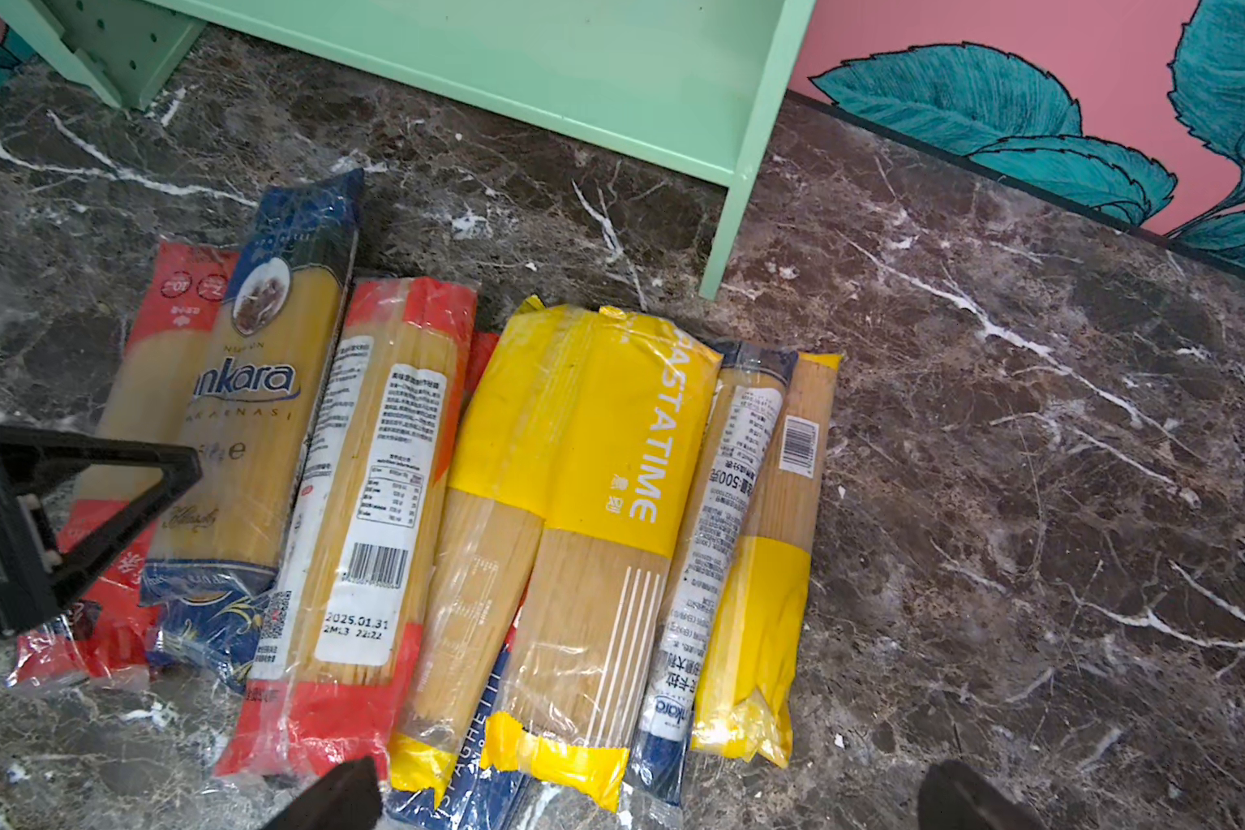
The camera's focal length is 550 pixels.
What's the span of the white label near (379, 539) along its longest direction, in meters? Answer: 0.162 m or so.
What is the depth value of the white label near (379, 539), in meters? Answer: About 0.299 m.
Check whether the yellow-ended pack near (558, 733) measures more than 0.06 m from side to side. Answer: yes
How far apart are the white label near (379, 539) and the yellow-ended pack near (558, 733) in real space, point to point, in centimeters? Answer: Somewhere around 13.6 cm.
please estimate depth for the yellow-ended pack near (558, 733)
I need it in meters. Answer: Around 0.278 m.
